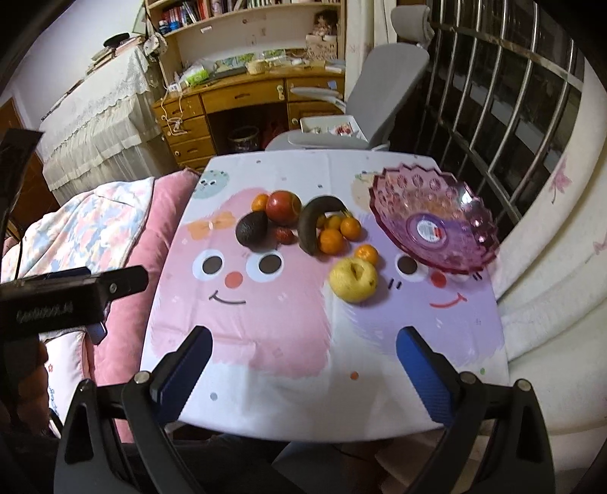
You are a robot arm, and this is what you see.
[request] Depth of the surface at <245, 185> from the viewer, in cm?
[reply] 52.7
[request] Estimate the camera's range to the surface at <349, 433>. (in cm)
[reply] 25.6
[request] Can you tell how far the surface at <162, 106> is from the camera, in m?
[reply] 0.977
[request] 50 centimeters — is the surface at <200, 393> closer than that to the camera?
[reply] yes
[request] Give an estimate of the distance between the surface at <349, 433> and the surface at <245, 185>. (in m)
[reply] 0.544
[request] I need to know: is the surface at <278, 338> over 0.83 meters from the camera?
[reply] no
